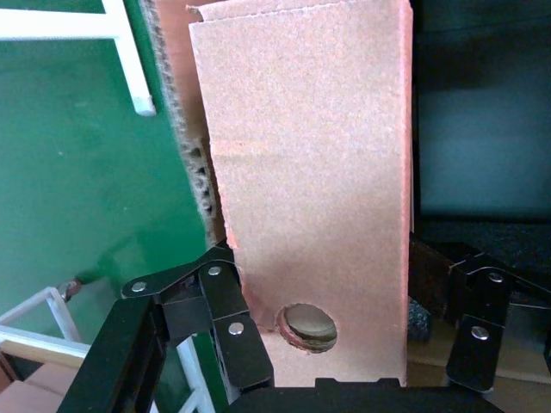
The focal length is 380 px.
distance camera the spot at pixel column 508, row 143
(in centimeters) 30.2
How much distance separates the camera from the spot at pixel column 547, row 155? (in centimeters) 29.2
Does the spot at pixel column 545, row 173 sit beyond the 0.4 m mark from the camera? no
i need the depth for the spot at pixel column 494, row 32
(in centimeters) 27.4
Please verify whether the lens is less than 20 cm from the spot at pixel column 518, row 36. no
